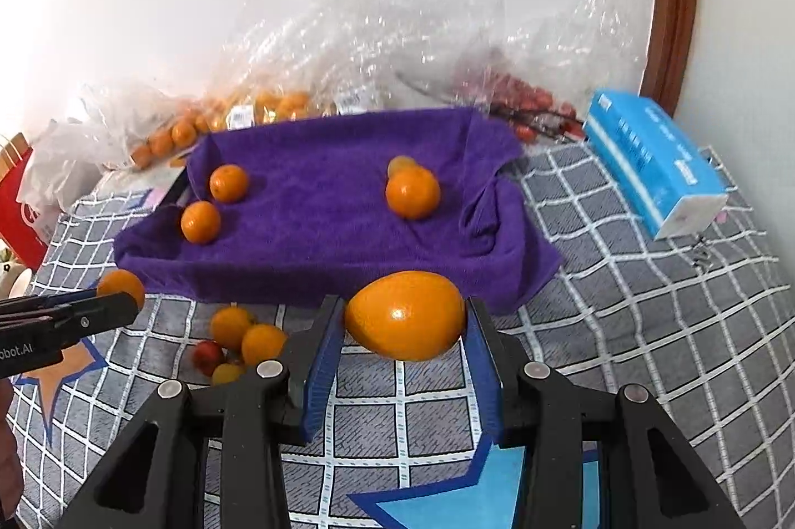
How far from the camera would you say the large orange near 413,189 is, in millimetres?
about 260 millimetres
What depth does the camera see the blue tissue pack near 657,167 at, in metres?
about 0.223 metres
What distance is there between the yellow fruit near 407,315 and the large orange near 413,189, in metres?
about 0.163 metres
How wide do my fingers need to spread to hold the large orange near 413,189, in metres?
about 0.042 metres
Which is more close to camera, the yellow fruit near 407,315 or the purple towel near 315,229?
the yellow fruit
